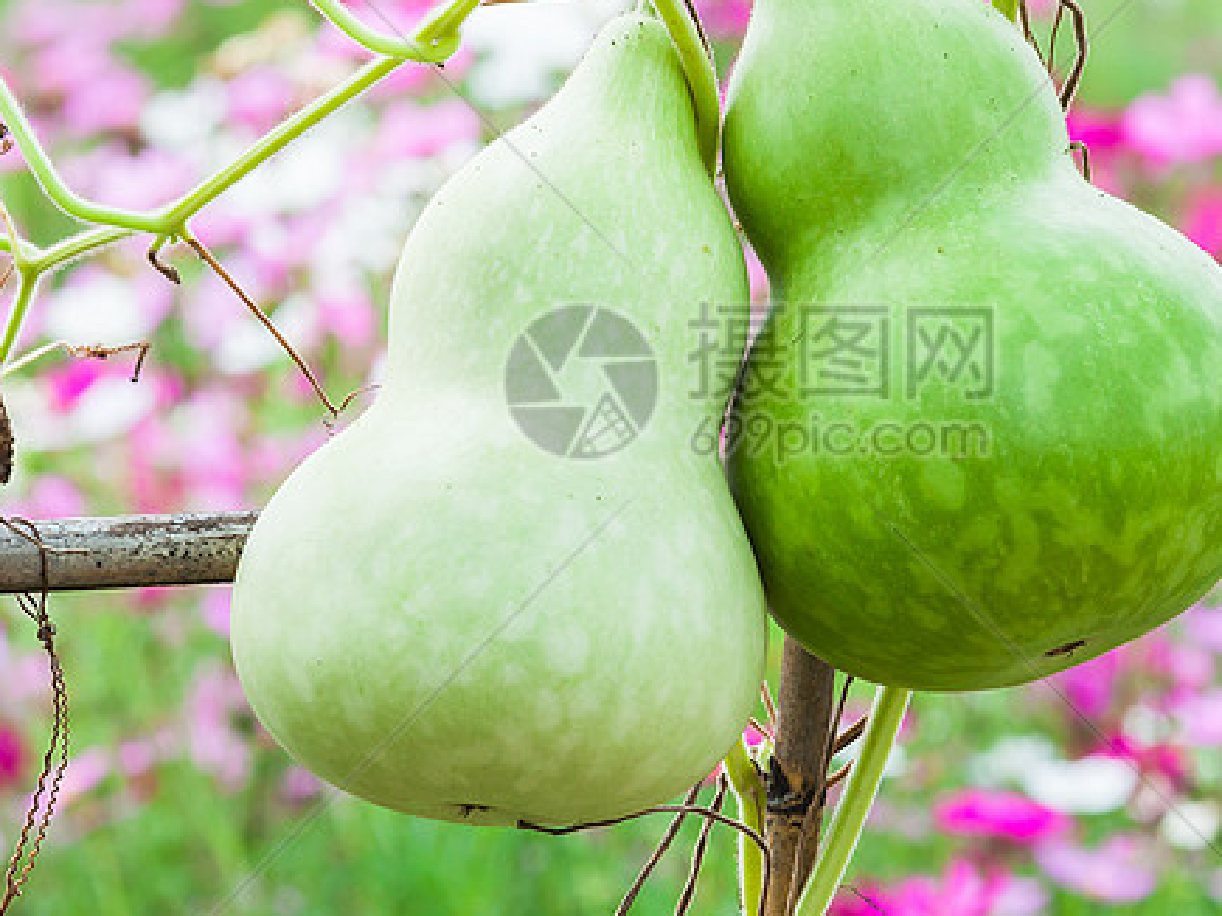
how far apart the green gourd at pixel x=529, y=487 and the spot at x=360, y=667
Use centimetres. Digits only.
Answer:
6
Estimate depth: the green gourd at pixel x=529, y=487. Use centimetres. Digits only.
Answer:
72
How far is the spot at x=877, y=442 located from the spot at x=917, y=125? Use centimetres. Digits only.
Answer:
9
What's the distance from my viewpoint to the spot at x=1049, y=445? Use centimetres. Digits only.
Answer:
73
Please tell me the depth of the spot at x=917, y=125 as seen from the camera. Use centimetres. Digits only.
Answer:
76
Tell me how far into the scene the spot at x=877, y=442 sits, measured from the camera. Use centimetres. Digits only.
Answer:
73
